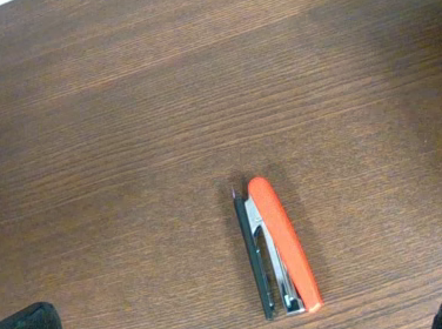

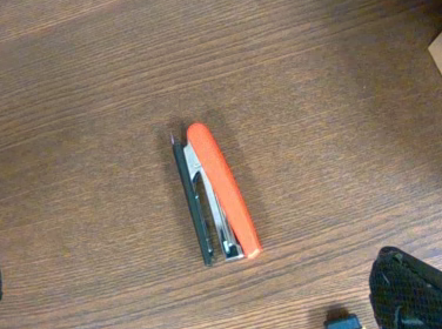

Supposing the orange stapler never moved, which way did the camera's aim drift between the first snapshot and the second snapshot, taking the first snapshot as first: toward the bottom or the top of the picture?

the bottom

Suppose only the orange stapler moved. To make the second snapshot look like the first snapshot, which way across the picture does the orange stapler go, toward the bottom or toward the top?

toward the bottom

